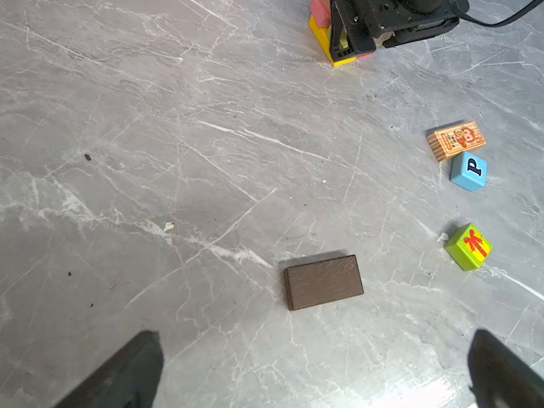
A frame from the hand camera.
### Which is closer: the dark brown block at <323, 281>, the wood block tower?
dark brown block

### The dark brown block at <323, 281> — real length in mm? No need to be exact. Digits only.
60

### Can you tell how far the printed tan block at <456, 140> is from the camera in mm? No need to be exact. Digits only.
347

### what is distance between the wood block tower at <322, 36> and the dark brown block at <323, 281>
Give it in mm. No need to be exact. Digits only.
244

